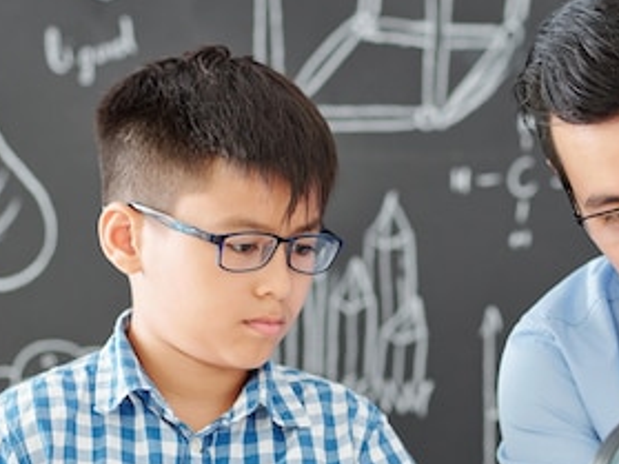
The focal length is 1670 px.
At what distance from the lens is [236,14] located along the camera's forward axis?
3444 millimetres

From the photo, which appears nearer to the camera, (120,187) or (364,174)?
(120,187)

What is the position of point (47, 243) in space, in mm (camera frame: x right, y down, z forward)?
(-523, 23, 3401)

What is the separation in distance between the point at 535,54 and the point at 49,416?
73cm

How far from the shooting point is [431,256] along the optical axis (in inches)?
132

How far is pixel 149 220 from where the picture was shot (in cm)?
207

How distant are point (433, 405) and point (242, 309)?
1.40m

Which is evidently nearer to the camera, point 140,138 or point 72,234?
point 140,138

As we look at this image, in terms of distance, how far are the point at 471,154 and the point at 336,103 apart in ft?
0.96

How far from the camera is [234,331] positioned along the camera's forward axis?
1.99 meters

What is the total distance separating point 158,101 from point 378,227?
1225 millimetres

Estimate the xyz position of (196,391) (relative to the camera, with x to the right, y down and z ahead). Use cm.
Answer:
(-14, 20, 207)

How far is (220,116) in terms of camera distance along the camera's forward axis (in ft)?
6.86

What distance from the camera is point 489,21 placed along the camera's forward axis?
3.41 metres

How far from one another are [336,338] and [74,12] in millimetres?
854

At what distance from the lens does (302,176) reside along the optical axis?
204 cm

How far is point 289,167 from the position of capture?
80.2 inches

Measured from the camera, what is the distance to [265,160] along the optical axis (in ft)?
6.69

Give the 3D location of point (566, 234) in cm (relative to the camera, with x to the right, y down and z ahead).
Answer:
(52, 0, 333)

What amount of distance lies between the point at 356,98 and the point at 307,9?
0.21 metres
